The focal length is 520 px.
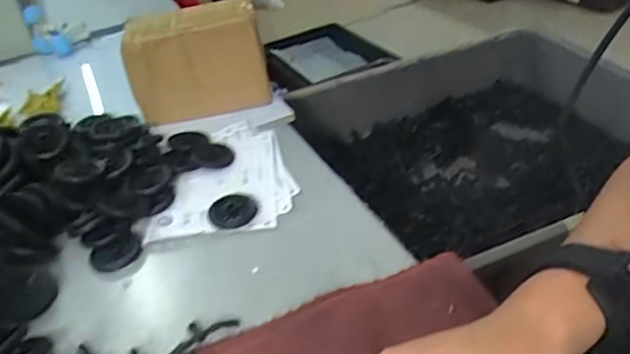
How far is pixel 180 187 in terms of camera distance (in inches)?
17.71

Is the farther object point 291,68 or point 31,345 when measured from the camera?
point 291,68

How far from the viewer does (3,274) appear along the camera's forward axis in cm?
36.1

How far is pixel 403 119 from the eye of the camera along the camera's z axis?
761 mm

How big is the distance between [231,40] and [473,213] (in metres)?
0.330

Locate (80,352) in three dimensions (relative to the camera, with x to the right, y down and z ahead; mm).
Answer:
(-145, 108, 321)

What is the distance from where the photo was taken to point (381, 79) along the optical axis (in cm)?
72.0

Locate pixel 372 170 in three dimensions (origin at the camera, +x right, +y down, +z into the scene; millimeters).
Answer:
(73, -8, 661)

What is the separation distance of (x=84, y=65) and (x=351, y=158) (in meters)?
0.472

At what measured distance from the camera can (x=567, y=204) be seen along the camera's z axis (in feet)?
1.901

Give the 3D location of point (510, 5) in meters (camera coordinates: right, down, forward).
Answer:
(1.005, -0.880, 2.678)

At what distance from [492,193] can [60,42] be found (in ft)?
2.254

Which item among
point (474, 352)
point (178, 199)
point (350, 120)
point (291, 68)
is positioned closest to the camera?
point (474, 352)

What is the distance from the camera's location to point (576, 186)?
0.597m

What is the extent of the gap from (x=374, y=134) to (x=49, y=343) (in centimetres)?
51.6

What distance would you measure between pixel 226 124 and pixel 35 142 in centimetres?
17.2

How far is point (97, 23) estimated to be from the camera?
62.98 inches

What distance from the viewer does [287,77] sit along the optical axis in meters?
2.501

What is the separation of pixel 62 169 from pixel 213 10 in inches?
9.27

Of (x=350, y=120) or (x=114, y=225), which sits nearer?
(x=114, y=225)

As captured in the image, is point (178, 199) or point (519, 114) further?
point (519, 114)

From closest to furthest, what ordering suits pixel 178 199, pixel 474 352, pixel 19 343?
pixel 474 352
pixel 19 343
pixel 178 199

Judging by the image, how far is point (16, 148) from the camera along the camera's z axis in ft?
1.396
